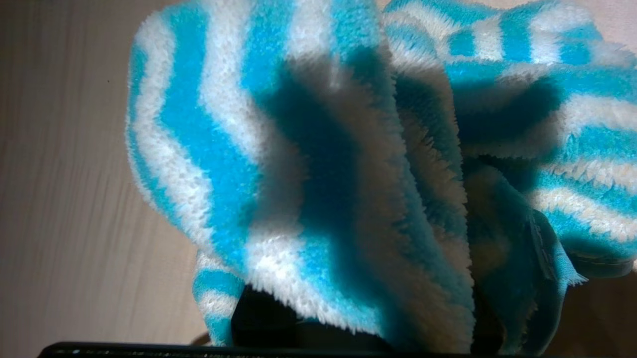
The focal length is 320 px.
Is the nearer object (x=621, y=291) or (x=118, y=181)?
(x=621, y=291)

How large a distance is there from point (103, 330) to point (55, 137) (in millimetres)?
140

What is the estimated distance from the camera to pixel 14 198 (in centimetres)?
24.8

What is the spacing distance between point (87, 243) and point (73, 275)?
2.8cm

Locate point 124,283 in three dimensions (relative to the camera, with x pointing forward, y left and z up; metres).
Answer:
(0.213, 0.130, -0.066)

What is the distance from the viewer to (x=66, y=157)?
22.6 cm

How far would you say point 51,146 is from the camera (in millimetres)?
231

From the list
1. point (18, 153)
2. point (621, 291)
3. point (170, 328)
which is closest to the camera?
point (621, 291)

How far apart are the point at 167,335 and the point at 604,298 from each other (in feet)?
0.749

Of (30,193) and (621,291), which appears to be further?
(30,193)

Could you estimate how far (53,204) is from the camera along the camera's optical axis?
0.233 metres

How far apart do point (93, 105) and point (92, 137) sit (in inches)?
0.84

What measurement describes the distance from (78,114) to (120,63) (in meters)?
0.050

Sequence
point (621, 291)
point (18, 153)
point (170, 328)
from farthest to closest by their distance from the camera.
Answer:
point (18, 153) → point (170, 328) → point (621, 291)

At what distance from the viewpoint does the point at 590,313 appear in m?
0.131

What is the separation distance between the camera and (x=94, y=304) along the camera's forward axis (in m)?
0.224

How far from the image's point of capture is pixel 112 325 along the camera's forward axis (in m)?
0.219

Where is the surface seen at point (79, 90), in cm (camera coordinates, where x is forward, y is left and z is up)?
(21.9, 16.4, 6.4)

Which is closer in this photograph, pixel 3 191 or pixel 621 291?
pixel 621 291

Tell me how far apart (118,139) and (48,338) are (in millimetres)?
166

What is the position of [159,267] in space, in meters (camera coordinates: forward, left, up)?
(0.203, 0.101, -0.053)

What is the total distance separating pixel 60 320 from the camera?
0.236m

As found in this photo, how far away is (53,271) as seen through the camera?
237mm
